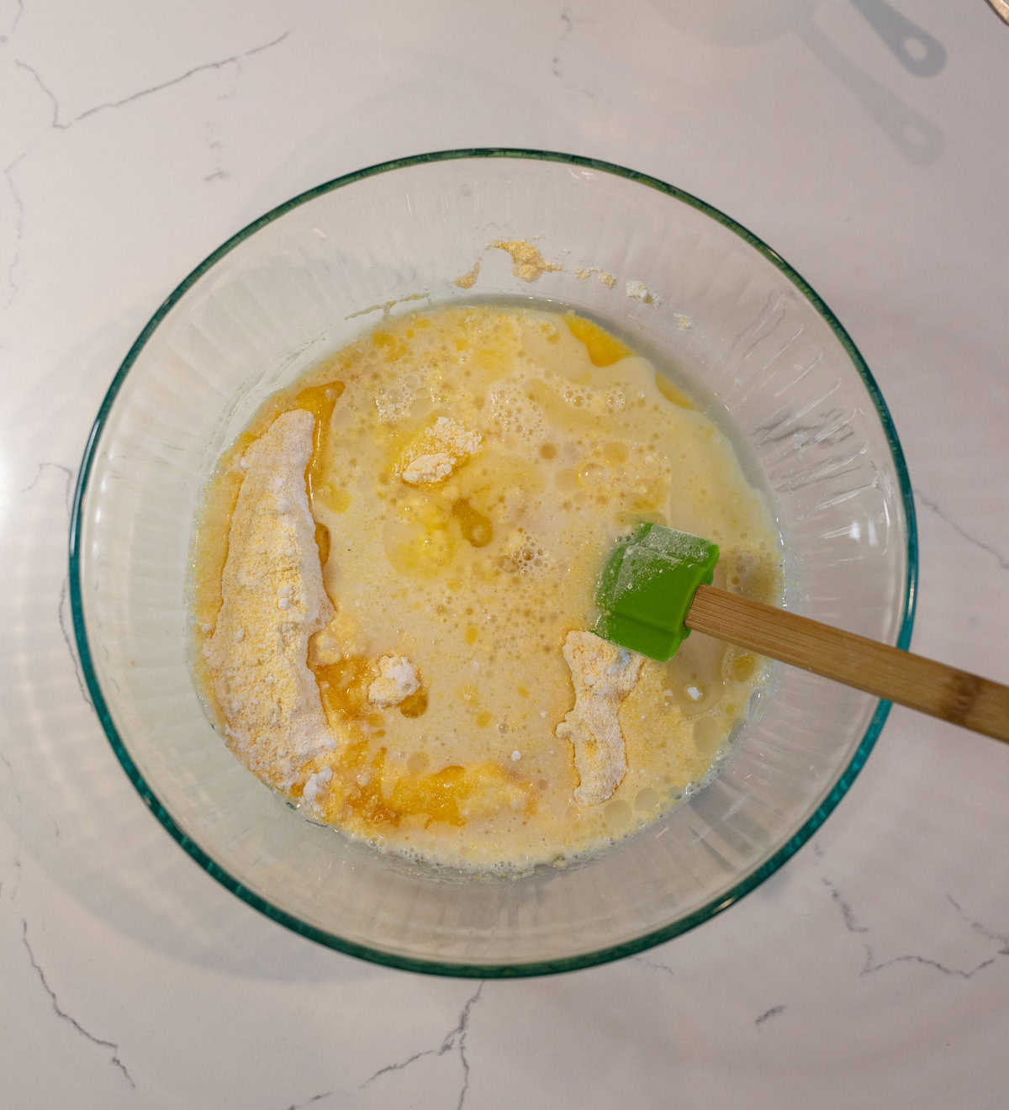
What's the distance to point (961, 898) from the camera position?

The estimated depth of point (961, 898) from the camera is 43.0cm.

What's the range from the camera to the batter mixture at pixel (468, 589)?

The batter mixture at pixel (468, 589) is at a depth of 42.6cm.

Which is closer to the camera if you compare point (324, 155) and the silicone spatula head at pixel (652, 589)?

Between point (324, 155) and the silicone spatula head at pixel (652, 589), the one closer to the camera is the silicone spatula head at pixel (652, 589).

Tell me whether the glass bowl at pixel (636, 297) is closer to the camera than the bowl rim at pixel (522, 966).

No

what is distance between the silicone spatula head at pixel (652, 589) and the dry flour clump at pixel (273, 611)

The segment joining the silicone spatula head at pixel (652, 589) and the dry flour clump at pixel (273, 611) has a length of 12.5cm.

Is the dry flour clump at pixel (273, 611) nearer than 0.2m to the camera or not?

No

